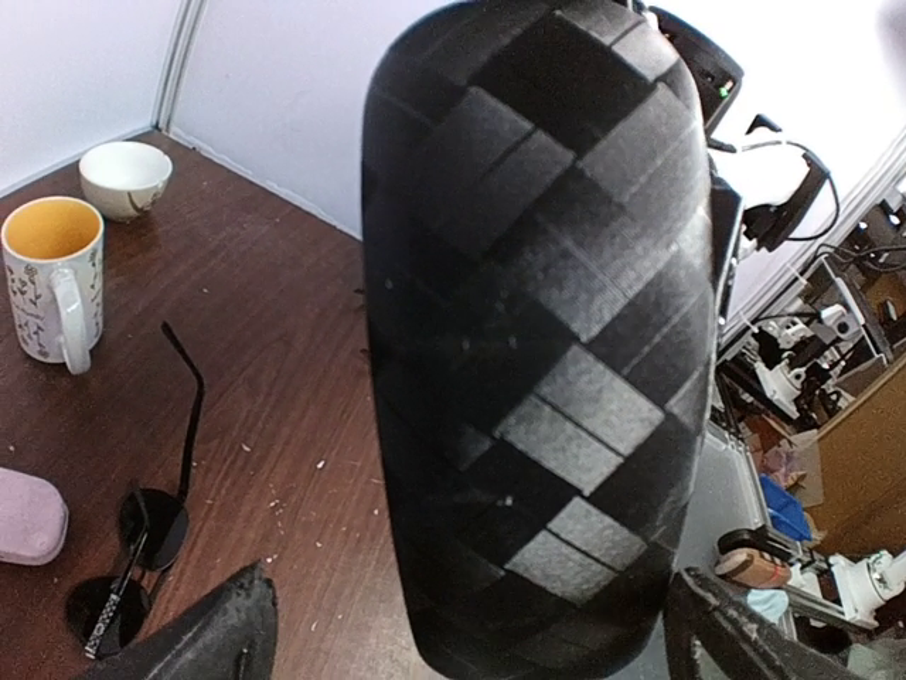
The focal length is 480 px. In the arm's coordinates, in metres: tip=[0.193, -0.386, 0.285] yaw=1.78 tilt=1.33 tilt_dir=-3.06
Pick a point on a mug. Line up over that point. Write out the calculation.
Mug: pixel (48, 301)
Where the gripper would land: (470, 601)
Error right in the picture ≈ -0.266 m
Error up in the picture ≈ 0.187 m
Picture right, in the arm's axes = (cos(yaw), sin(yaw)) = (cos(1.78), sin(1.78)) = (-0.208, 0.978)
Picture up, in the arm's axes = (-sin(yaw), cos(yaw)) = (-0.978, -0.208)
Move = error right · picture right + error up · picture up = -0.266 · (-0.208, 0.978) + 0.187 · (-0.978, -0.208) = (-0.128, -0.299) m
Target = tip + move = (0.193, -0.386) + (-0.128, -0.299) = (0.065, -0.685) m
Distance to move = √((-0.128)² + (-0.299)²) = 0.325 m
Lined up before the move (within 0.02 m)? 0.325 ≥ 0.02, so no
